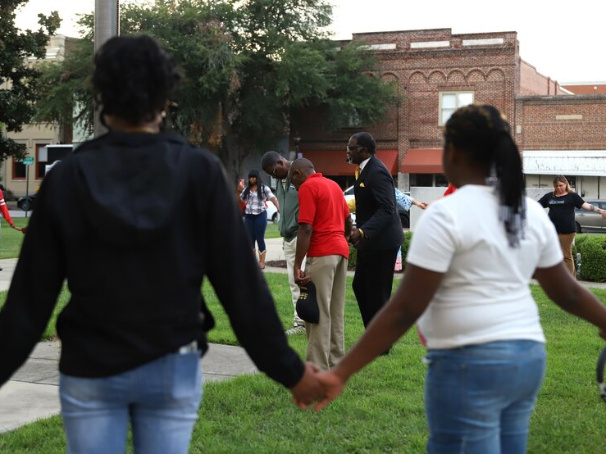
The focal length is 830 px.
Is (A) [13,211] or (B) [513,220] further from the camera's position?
(A) [13,211]

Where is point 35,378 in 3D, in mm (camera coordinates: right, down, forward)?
(-2154, 1219, 6687)

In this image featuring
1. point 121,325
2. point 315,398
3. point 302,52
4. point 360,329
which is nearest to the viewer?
point 121,325

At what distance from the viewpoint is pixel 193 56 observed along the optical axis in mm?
39912

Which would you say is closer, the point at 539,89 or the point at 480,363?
the point at 480,363

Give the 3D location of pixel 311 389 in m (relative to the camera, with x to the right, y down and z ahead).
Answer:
(0.03, 0.55, 2.79)

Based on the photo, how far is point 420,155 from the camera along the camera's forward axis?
43.8m

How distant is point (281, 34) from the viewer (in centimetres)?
4186

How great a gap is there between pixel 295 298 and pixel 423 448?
452 centimetres

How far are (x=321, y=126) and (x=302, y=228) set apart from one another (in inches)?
1581

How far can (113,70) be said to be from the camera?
2.42 metres

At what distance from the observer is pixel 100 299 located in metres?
2.35

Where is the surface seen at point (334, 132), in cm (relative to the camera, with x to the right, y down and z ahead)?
(178, -528, 4608)

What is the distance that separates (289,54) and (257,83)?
3.13 metres

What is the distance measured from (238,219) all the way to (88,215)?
1.47 ft

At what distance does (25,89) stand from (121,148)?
3590 cm

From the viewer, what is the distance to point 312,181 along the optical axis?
6.58 metres

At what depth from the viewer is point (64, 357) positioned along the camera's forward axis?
2.42m

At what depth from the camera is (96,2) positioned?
237 inches

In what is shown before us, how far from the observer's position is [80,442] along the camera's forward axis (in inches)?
94.9

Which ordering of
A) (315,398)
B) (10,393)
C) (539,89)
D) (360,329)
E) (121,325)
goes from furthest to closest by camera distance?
(539,89) → (360,329) → (10,393) → (315,398) → (121,325)

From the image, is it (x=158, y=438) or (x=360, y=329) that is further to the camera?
(x=360, y=329)

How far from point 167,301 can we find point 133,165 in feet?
1.33
